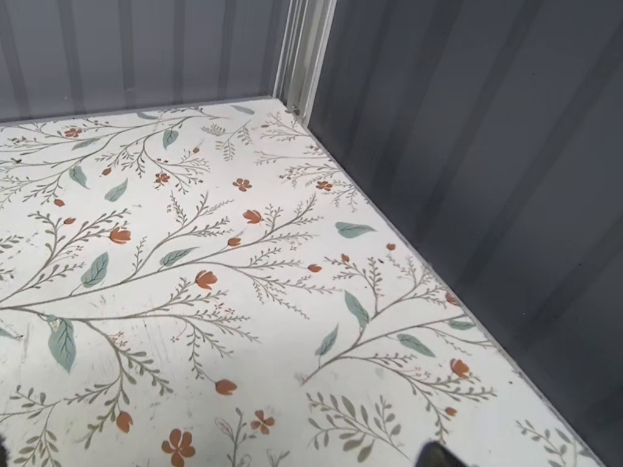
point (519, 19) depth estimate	300 mm
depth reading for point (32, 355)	205 mm
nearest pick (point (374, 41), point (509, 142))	point (509, 142)
